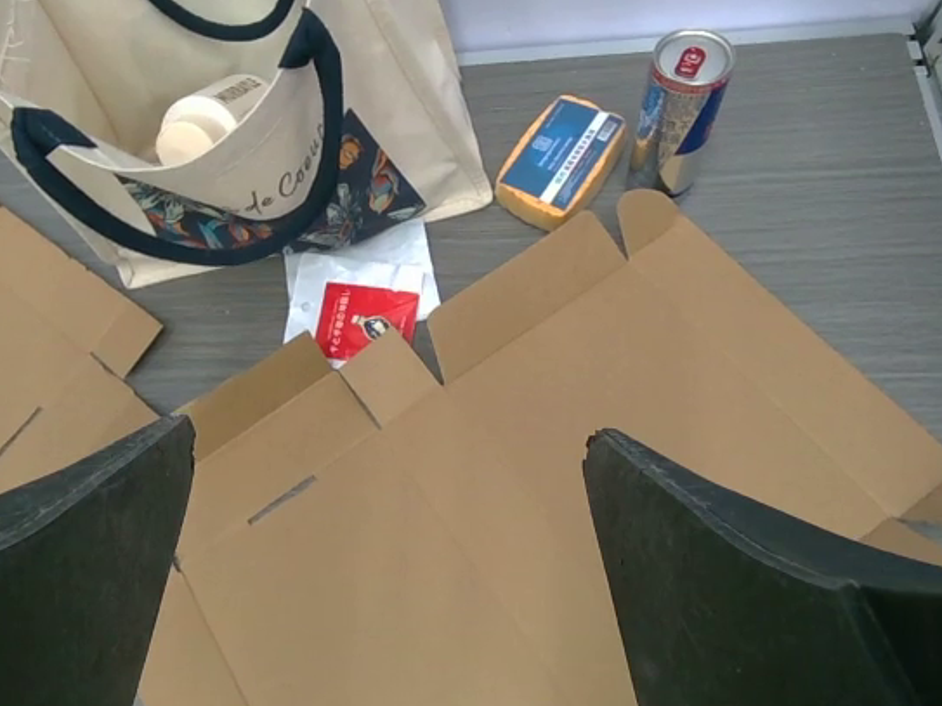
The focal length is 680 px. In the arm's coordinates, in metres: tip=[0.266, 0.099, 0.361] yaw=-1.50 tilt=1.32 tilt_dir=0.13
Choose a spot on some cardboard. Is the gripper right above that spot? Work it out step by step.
Cardboard: pixel (389, 604)
Going straight down, the gripper lands at: (493, 600)
Offset right in the picture ≈ -0.071 m
Offset up in the picture ≈ -0.002 m
Picture right, in the arm's axes = (cos(yaw), sin(yaw)) = (cos(-1.50), sin(-1.50)) = (0.071, -0.997)
Picture up, in the arm's axes = (-sin(yaw), cos(yaw)) = (0.997, 0.071)
Move = offset right × picture right + offset up × picture up = -0.071 × (0.071, -0.997) + (-0.002) × (0.997, 0.071) = (-0.007, 0.071) m
Target = tip + move = (0.266, 0.099) + (-0.007, 0.071) = (0.259, 0.170) m
Length of the move = √((-0.007)² + 0.071²) = 0.071 m
Lined up (within 0.02 m)? 0.071 ≥ 0.02, so no
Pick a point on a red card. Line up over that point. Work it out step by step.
Red card: pixel (358, 313)
Going straight down, the gripper lands at: (493, 600)
Offset right in the picture ≈ -0.098 m
Offset up in the picture ≈ 0.221 m
Picture right, in the arm's axes = (cos(yaw), sin(yaw)) = (cos(-1.50), sin(-1.50)) = (0.071, -0.997)
Picture up, in the arm's axes = (-sin(yaw), cos(yaw)) = (0.997, 0.071)
Move = offset right × picture right + offset up × picture up = -0.098 × (0.071, -0.997) + 0.221 × (0.997, 0.071) = (0.213, 0.113) m
Target = tip + move = (0.266, 0.099) + (0.213, 0.113) = (0.479, 0.212) m
Length of the move = √(0.213² + 0.113²) = 0.241 m
Lined up before the move (within 0.02 m)? 0.241 ≥ 0.02, so no
